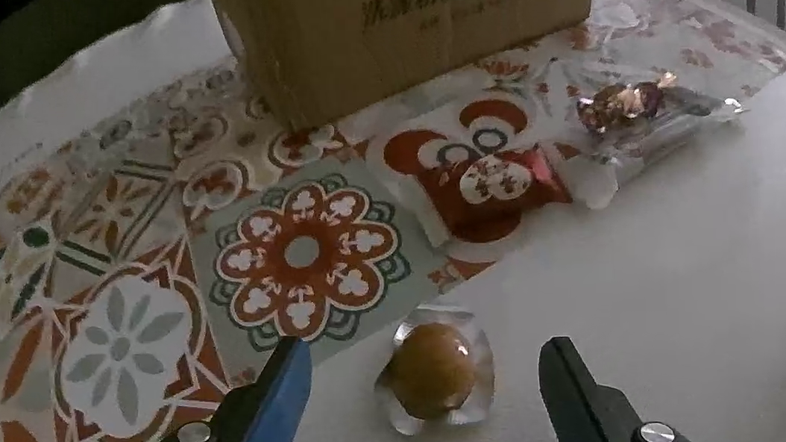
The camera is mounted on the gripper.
- the round brown snack at x=431, y=372 width: 2.5cm
- camera depth of the tiled runner at x=129, y=281: 17.9cm
